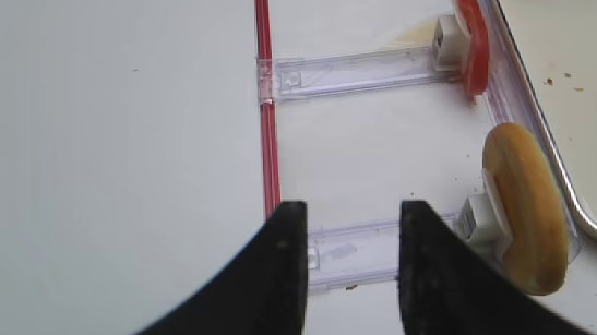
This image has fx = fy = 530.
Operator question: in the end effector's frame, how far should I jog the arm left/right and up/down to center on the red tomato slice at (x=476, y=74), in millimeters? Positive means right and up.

86, -35

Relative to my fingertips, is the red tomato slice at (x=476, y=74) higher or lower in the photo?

higher

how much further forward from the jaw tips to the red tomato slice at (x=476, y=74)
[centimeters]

24.0

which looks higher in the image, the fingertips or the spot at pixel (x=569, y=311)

the fingertips

